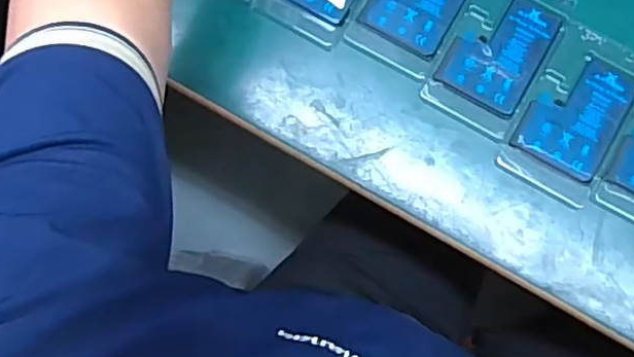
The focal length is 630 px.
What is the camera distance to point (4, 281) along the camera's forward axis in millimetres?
218

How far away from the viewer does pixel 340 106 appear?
48.6 cm

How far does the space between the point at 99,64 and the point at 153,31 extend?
84 millimetres

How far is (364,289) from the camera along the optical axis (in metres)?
0.60

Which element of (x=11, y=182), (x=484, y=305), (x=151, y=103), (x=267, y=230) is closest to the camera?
(x=11, y=182)

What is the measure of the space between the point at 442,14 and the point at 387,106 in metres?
0.08

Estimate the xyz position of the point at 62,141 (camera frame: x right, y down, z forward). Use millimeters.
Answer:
(-107, -16, 276)

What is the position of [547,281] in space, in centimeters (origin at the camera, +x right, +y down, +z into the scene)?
(16.9, 7.5, 45.5)

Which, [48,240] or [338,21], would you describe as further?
[338,21]

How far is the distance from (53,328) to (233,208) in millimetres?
1016

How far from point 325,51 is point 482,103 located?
0.421ft

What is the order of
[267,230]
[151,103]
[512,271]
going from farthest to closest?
1. [267,230]
2. [512,271]
3. [151,103]

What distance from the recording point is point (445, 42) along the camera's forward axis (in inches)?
18.69

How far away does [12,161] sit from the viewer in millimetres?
265

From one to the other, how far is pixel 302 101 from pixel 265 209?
0.78 m

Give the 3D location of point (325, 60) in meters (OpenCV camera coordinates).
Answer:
(0.007, -0.093, 0.491)

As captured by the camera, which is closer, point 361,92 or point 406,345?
point 406,345

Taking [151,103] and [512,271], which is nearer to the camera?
[151,103]

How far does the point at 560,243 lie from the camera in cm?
45.7

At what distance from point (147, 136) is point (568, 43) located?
322 mm

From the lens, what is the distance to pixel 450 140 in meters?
0.47

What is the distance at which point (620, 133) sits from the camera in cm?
45.4

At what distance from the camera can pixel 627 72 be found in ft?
1.49
